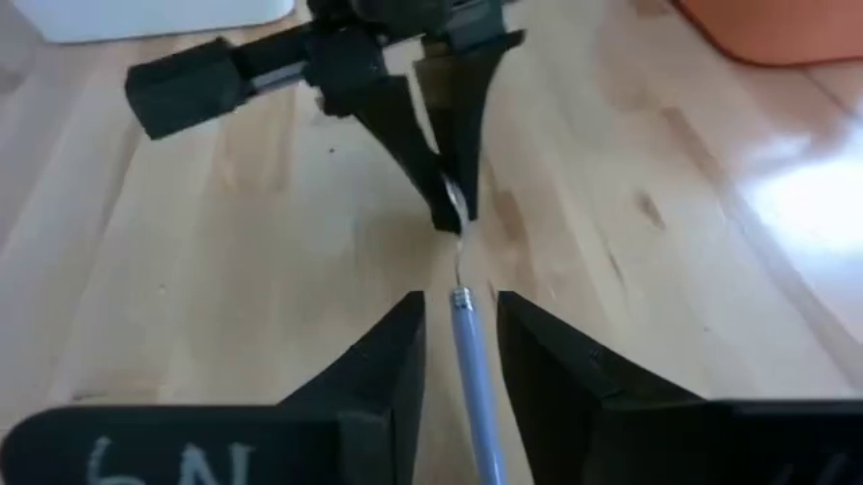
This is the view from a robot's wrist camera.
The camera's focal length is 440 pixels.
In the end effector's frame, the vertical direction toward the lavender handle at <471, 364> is down.
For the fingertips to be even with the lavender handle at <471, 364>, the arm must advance 0.03m.
